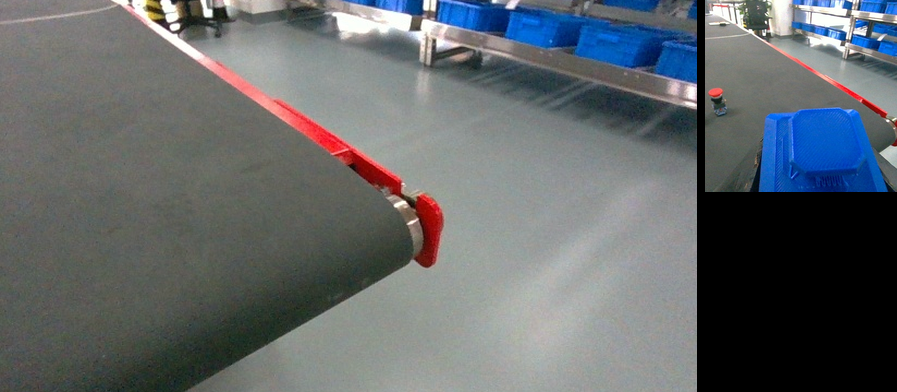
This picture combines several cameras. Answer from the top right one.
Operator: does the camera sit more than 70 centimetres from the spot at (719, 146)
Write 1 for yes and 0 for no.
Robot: 0
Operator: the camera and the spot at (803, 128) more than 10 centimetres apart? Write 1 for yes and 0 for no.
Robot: 0
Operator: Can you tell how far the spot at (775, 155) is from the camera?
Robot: 6.5 centimetres
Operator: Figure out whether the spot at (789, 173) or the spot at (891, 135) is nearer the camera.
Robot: the spot at (789, 173)
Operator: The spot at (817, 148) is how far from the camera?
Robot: 6.3 centimetres
